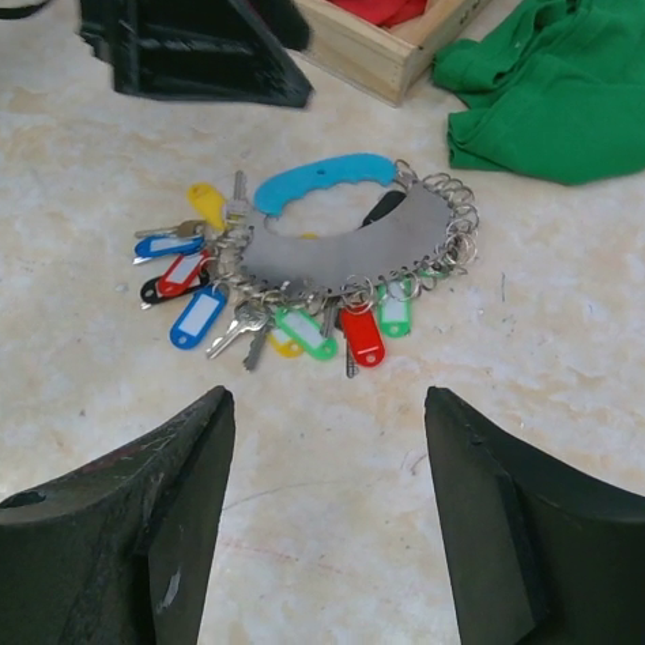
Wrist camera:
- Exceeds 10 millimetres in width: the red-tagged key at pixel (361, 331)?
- yes
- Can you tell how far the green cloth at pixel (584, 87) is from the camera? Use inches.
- That's 17.3 inches.
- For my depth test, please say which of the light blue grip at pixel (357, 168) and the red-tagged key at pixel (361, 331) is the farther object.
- It's the light blue grip.
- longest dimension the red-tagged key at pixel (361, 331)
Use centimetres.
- Probably 3.9 centimetres.
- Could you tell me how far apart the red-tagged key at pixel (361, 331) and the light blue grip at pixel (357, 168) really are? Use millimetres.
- The distance is about 143 millimetres.
